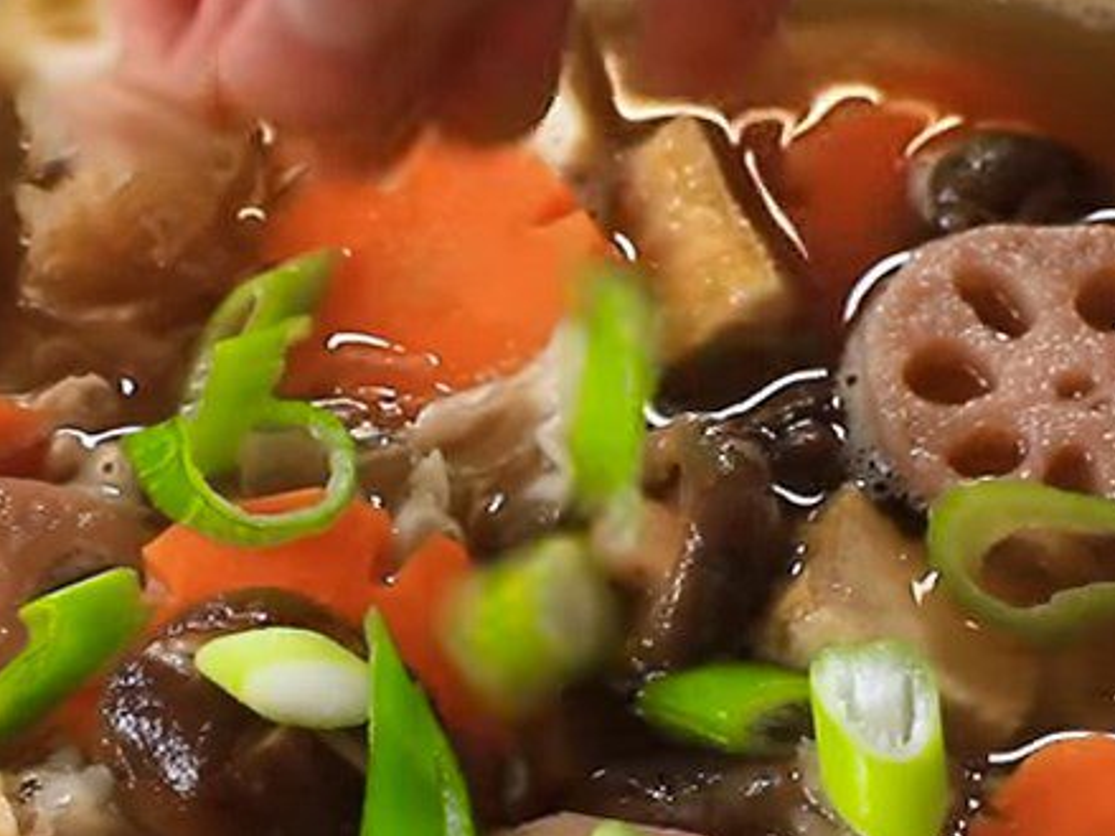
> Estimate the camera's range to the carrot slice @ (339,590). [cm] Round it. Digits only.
45
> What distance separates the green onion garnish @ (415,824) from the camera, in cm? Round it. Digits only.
42
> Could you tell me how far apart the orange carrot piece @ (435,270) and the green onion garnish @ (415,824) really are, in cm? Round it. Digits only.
10
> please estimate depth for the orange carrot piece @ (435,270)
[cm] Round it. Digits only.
50
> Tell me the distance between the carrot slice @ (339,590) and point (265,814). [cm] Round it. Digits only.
4
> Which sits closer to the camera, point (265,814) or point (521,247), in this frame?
point (265,814)
